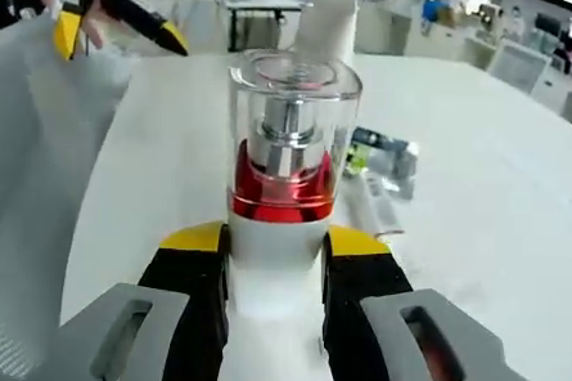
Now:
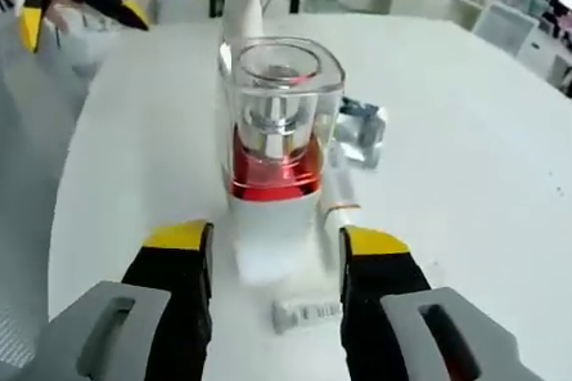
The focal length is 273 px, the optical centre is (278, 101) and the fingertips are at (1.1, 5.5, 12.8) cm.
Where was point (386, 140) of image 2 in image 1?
[417, 173]
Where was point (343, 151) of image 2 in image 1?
[382, 182]
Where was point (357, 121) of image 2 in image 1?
[390, 155]
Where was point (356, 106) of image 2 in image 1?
[386, 140]
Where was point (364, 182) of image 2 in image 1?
[402, 210]
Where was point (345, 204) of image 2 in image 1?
[386, 230]
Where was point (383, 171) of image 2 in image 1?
[417, 202]
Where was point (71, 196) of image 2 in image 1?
[95, 213]
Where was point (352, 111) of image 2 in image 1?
[384, 145]
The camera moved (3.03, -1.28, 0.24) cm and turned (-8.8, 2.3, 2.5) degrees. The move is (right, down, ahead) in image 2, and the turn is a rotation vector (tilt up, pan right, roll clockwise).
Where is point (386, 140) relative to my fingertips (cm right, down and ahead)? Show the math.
In image 1: (417, 173)
Lens distortion: too large to triangulate
Depth by eye ≈ 31.1 cm
Right of the camera ≈ 13.1 cm
Down from the camera ≈ 4.8 cm
From the fingertips = (right, down, depth) - fingertips = (13.1, 4.8, 31.1) - (1.1, 5.5, 12.8) = (12.0, -0.7, 18.3) cm
Between the fingers? no
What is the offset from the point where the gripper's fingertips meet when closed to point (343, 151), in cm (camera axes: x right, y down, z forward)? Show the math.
In image 1: (382, 182)
Lens distortion: too large to triangulate
Depth by eye ≈ 28.0 cm
Right of the camera ≈ 6.9 cm
Down from the camera ≈ 5.3 cm
From the fingertips = (right, down, depth) - fingertips = (6.9, 5.3, 28.0) - (1.1, 5.5, 12.8) = (5.8, -0.2, 15.2) cm
Between the fingers? no
